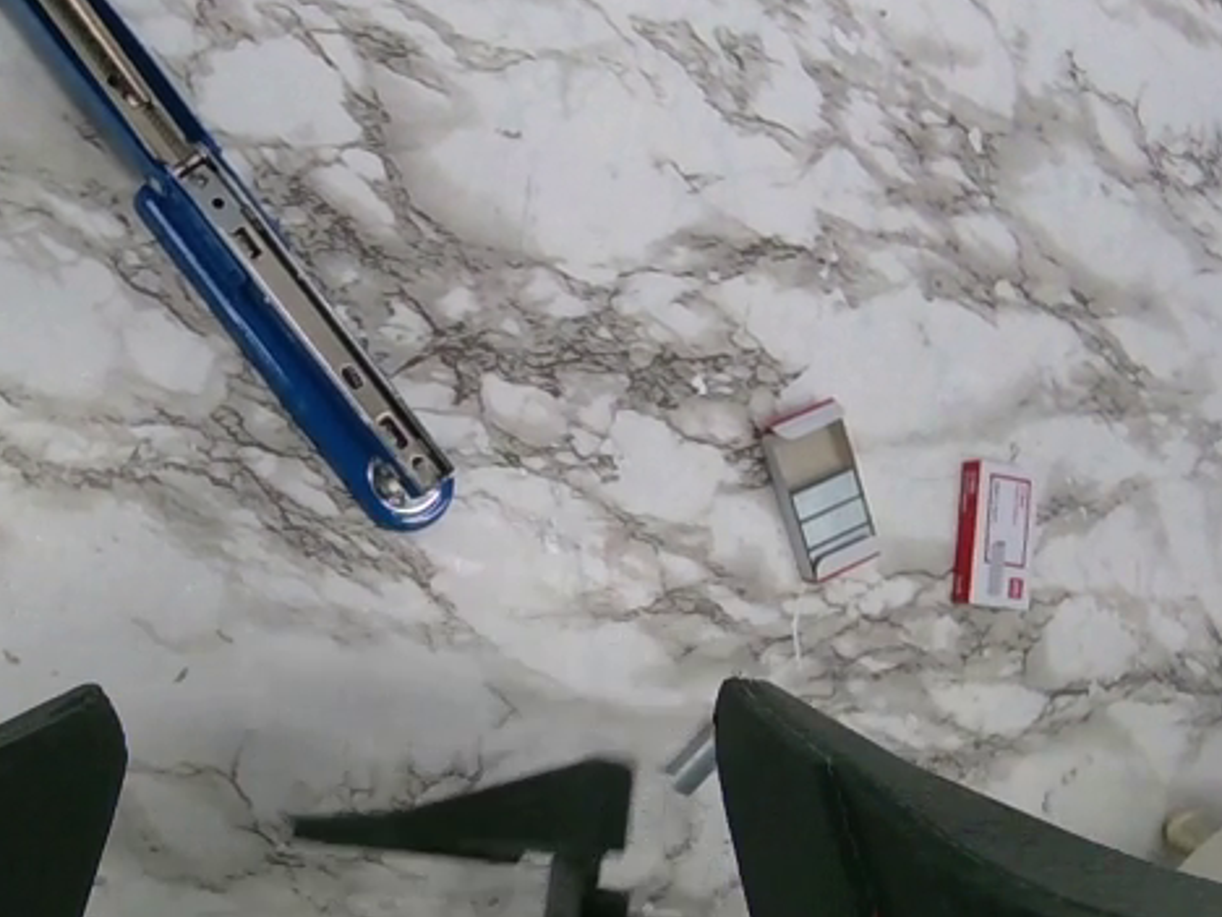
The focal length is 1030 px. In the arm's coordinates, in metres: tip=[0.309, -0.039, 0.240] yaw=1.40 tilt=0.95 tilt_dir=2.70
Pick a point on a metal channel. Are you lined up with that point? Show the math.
Metal channel: at (257, 246)
Going straight down, the gripper lands at: (209, 644)
Gap right in the image: about 0.011 m
Gap up in the image: about 0.134 m
Image right, in the arm's axes = (cos(yaw), sin(yaw)) = (cos(1.40), sin(1.40)) = (0.170, 0.985)
Image up, in the arm's axes = (-sin(yaw), cos(yaw)) = (-0.985, 0.170)
Move = gap right * image right + gap up * image up = 0.011 * (0.170, 0.985) + 0.134 * (-0.985, 0.170) = (-0.130, 0.034) m
Target = tip + move = (0.309, -0.039) + (-0.130, 0.034) = (0.179, -0.005) m
Length of the move = sqrt((-0.130)^2 + 0.034^2) = 0.134 m
Lined up (within 0.02 m)? 0.134 >= 0.02, so no
